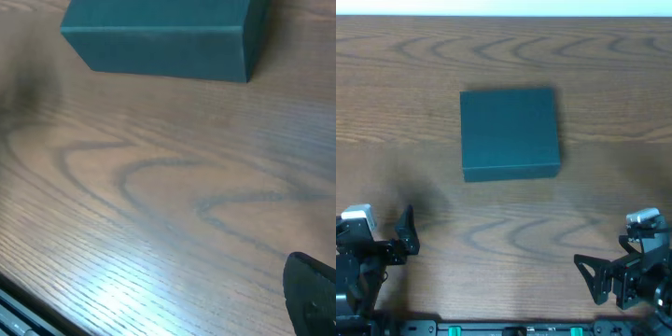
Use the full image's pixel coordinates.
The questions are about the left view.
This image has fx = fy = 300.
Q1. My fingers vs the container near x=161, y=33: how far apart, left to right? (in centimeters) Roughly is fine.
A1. 3 centimeters right

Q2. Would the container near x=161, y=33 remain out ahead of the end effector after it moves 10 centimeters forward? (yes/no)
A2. yes

